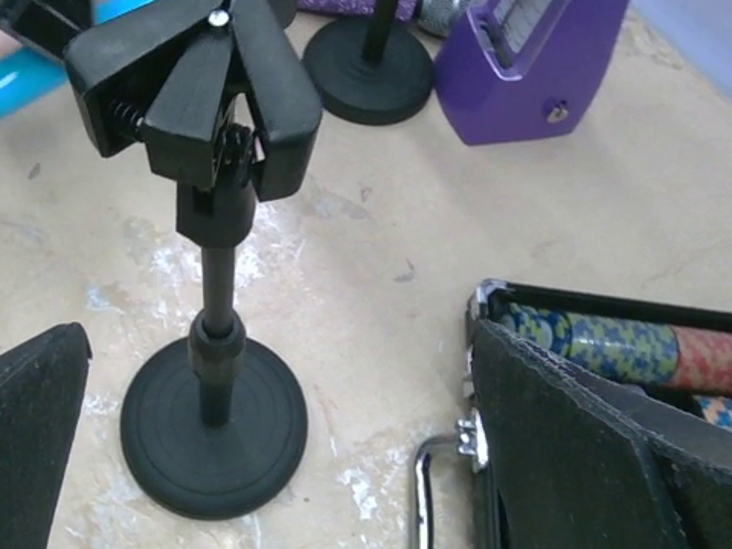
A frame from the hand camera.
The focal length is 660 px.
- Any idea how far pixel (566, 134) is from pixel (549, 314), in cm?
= 19.9
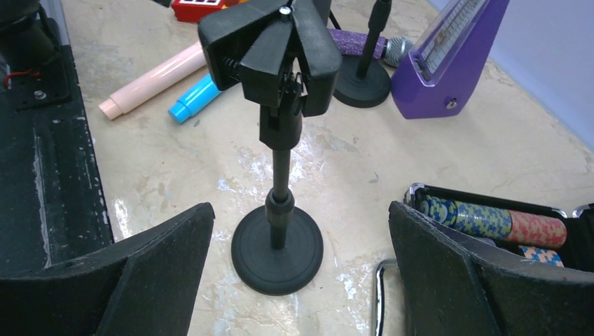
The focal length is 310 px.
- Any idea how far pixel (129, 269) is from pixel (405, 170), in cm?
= 41.4
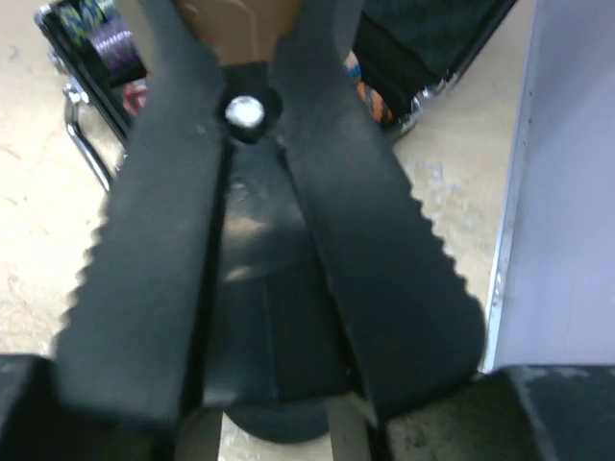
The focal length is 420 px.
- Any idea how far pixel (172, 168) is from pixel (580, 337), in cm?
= 26.8
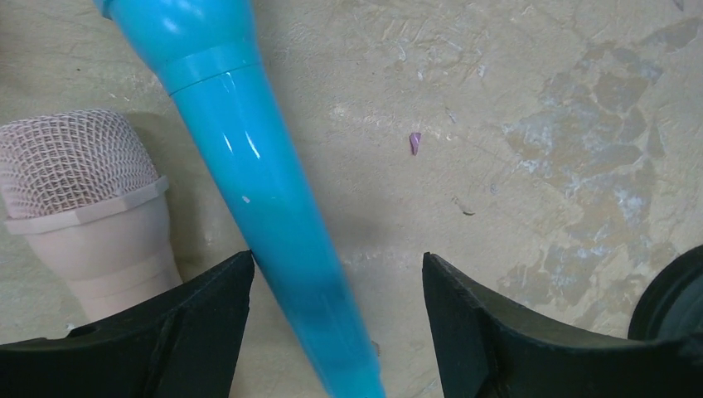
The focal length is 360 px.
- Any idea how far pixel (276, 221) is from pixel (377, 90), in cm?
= 7.6
